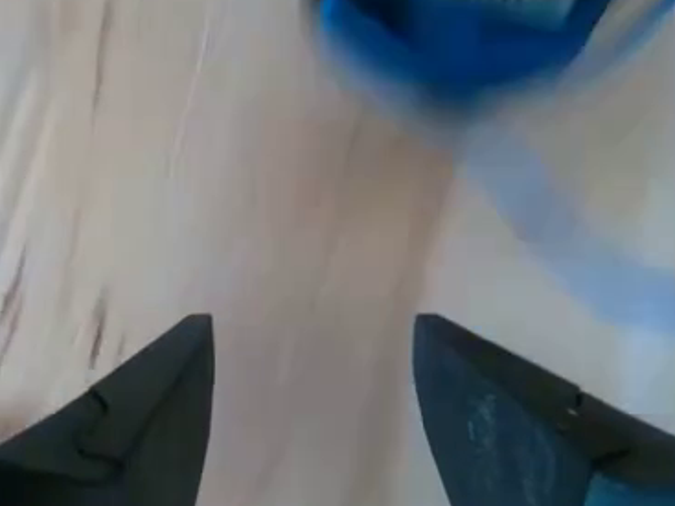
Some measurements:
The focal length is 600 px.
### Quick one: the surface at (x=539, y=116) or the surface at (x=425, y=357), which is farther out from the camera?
the surface at (x=539, y=116)

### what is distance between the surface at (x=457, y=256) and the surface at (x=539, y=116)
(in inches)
1.3 inches

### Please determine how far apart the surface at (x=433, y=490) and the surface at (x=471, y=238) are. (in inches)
2.0 inches

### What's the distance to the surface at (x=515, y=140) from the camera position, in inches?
5.0 inches

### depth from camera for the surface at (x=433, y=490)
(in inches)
4.8 inches

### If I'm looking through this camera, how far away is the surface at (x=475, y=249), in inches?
5.0 inches

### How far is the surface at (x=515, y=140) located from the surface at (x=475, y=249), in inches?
1.0 inches

